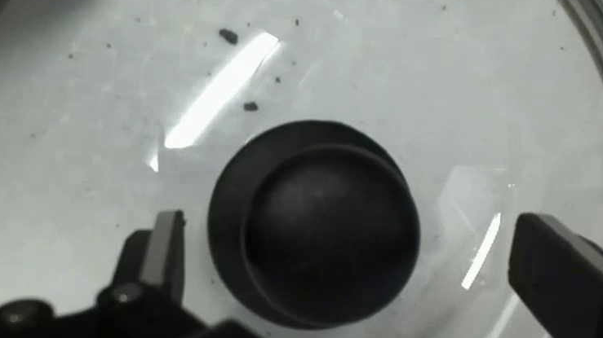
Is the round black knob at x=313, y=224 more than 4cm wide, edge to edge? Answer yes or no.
Yes
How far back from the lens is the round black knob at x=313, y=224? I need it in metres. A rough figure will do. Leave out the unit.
0.16
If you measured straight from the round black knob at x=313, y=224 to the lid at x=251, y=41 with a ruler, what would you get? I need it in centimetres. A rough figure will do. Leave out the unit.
8
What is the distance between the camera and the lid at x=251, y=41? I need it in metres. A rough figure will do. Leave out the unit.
0.21
